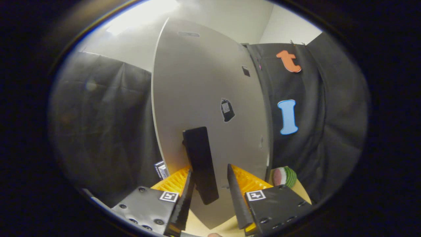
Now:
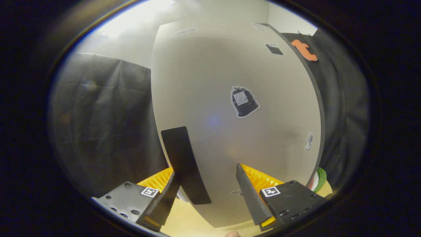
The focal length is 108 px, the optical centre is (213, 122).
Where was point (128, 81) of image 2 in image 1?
[129, 82]
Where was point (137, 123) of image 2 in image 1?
[135, 119]
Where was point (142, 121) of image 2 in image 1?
[139, 118]
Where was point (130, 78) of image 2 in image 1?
[131, 79]
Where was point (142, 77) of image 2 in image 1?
[141, 79]
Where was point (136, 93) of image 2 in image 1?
[134, 93]
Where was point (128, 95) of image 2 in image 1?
[129, 95]
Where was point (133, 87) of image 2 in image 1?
[133, 88]
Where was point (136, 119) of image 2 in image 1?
[135, 116]
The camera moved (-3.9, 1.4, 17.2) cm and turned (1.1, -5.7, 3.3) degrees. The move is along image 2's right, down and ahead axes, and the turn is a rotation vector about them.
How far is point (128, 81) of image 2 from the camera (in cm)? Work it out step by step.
In image 1: (129, 82)
Lens distortion: too large to triangulate
Estimated depth ~ 55.7 cm
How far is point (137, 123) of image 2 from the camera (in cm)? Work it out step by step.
In image 1: (135, 119)
Lens distortion: too large to triangulate
Estimated depth ~ 65.6 cm
